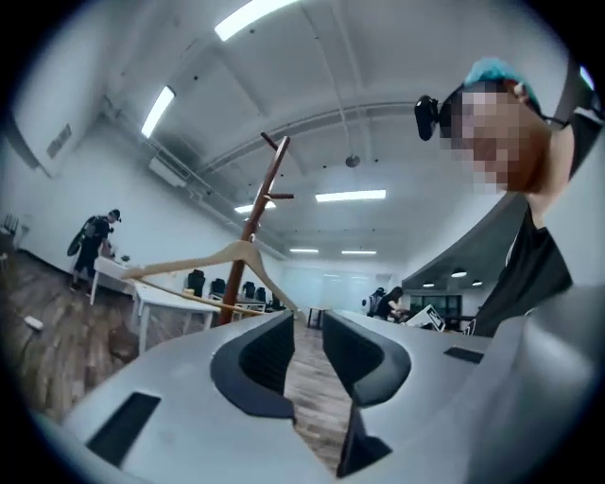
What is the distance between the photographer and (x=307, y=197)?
3695mm

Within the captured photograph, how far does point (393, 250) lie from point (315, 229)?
3.336 m

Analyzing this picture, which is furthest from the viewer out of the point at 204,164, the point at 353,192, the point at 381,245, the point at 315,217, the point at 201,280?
the point at 381,245

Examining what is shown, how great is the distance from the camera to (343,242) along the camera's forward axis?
5829mm

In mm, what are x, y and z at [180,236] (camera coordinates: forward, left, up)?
(2865, 3045, 101)

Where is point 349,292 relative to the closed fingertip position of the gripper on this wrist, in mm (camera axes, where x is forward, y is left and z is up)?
(5023, -1723, -1925)

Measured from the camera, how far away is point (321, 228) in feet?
16.930

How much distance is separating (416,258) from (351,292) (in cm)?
260.6

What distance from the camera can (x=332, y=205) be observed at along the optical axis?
12.725ft

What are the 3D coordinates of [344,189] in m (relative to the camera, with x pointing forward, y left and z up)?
(3.237, -0.973, 1.232)

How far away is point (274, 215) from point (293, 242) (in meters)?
1.963

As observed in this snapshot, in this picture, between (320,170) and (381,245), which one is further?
(381,245)

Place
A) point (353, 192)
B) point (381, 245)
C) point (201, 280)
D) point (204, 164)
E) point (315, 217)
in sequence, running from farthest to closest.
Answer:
point (381, 245), point (315, 217), point (201, 280), point (204, 164), point (353, 192)

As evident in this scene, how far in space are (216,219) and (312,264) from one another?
3970mm

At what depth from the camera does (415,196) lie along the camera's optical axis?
113.16 inches

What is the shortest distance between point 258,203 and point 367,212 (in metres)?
4.056

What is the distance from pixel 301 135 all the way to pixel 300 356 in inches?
147.61

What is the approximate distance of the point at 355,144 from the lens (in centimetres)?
211.9

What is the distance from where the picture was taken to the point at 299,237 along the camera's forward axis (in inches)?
237.20

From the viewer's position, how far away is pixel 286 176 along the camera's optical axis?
3.108 m

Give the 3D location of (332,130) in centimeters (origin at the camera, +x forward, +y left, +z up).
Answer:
(197.4, -46.4, 180.4)

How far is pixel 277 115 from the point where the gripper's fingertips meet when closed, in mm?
2493

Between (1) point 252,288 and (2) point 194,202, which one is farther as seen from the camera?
(1) point 252,288

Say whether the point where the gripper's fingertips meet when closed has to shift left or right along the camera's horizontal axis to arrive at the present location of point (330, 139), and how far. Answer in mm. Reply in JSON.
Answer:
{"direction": "right", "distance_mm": 447}

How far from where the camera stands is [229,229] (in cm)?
429.1

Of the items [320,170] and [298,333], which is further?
[298,333]

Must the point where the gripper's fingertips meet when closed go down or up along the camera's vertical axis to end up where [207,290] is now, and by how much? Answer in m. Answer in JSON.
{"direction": "down", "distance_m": 1.367}
